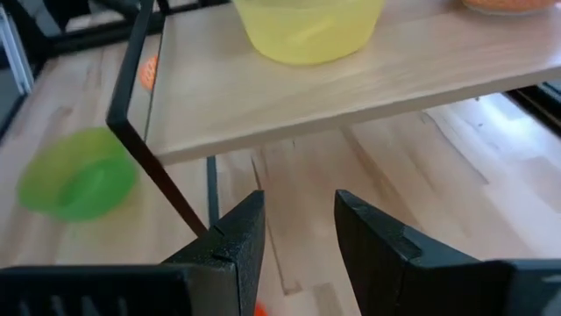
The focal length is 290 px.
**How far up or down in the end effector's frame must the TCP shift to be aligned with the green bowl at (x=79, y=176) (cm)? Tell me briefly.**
Move 9.5 centimeters down.

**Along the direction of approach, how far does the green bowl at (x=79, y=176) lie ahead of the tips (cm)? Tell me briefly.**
24.0 centimeters in the pointing direction.

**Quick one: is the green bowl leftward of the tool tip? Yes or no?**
Yes.

